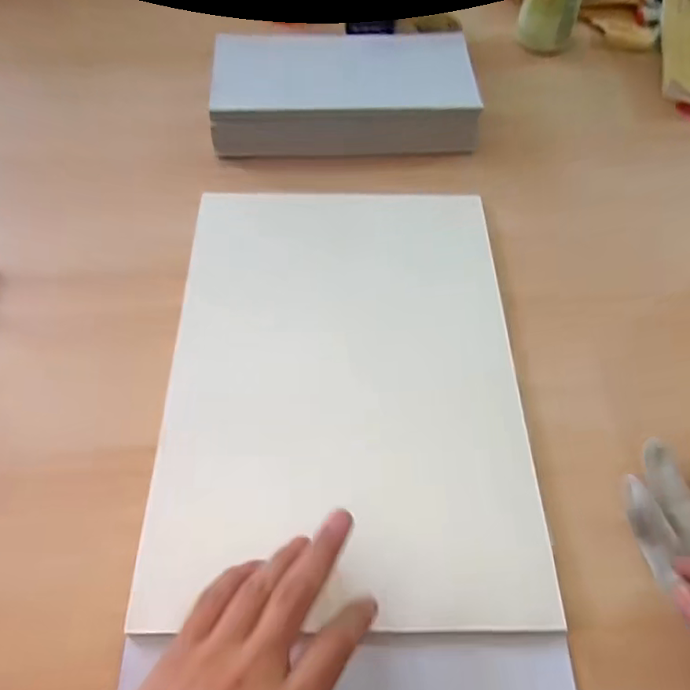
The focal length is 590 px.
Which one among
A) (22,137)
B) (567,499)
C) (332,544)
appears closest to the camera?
(332,544)

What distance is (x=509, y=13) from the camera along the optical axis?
0.723m

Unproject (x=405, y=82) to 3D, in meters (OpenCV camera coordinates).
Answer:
(0.061, -0.266, 0.597)

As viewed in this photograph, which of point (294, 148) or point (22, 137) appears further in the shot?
point (22, 137)

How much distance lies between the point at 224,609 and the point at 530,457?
23.1 centimetres

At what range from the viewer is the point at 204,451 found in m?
0.402

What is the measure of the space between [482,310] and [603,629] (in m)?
0.243

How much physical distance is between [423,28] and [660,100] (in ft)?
0.907

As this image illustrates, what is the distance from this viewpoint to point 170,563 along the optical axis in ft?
1.215

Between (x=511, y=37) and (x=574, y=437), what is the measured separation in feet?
1.717

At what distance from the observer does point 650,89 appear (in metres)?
0.664

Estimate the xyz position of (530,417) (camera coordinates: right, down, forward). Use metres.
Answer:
(0.137, 0.053, 0.432)

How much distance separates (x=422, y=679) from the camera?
13.84 inches

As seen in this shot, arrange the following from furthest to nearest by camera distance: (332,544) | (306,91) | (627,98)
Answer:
(627,98), (306,91), (332,544)

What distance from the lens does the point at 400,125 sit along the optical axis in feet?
1.964

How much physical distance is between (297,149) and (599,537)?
0.447 metres

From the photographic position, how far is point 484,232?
529 mm

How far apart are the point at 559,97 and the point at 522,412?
433 mm

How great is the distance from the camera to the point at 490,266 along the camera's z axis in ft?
1.666

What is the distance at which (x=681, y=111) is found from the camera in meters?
0.641

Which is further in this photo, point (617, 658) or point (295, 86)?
point (295, 86)

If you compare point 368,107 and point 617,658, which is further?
point 368,107

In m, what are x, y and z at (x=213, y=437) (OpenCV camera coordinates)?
(-0.091, 0.064, 0.407)
